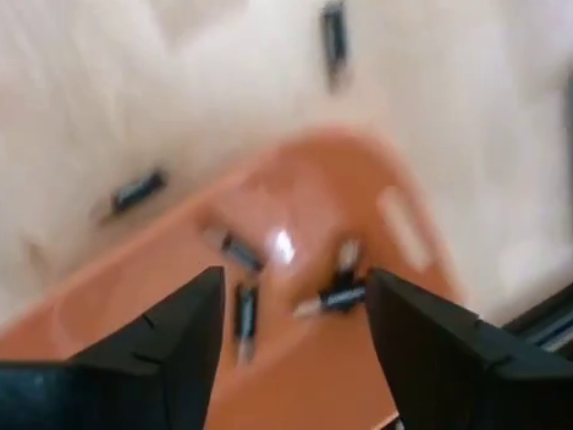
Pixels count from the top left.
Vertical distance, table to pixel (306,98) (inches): 0
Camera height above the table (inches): 8
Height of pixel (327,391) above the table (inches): 2
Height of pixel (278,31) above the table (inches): 0
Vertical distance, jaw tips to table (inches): 5
